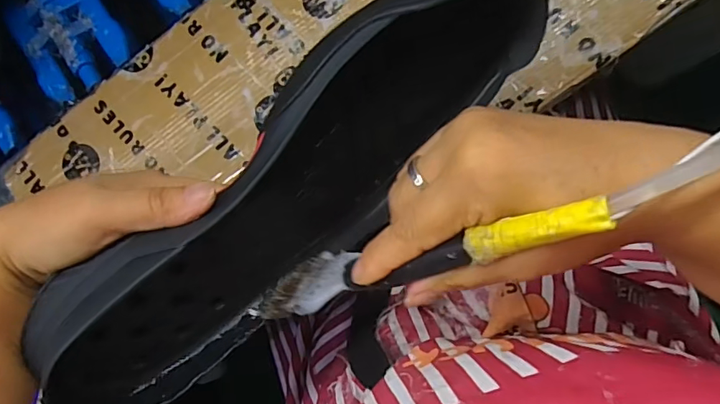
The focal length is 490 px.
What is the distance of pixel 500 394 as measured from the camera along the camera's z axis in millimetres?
191

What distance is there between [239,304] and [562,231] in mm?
176

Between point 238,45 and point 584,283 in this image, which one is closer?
point 584,283

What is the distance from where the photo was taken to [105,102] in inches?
15.82

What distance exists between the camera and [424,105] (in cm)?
29.2

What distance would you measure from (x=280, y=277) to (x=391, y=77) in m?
0.127

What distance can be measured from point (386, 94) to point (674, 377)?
0.574ft

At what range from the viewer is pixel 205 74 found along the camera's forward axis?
15.71 inches

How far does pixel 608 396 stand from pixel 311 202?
0.164m

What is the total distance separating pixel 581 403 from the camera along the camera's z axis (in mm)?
173

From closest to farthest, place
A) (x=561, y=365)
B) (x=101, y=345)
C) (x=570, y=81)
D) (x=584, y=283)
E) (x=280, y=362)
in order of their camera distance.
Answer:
(x=561, y=365)
(x=101, y=345)
(x=584, y=283)
(x=570, y=81)
(x=280, y=362)

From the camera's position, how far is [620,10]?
38.4cm

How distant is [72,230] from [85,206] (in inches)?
0.47

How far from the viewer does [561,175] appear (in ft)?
0.584

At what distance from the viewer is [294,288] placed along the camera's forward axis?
0.268m

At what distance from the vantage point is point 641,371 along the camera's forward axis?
181mm

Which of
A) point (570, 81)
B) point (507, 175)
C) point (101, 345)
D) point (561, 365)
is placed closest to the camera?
point (507, 175)

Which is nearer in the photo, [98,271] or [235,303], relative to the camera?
[98,271]

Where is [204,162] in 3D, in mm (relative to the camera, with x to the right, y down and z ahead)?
(-130, -33, 396)

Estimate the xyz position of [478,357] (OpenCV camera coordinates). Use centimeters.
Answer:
(5.3, 7.1, 22.8)

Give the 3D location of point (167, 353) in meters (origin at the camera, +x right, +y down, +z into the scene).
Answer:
(-0.108, 0.085, 0.261)

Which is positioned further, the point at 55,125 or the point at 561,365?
the point at 55,125

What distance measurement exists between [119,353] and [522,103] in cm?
32.3
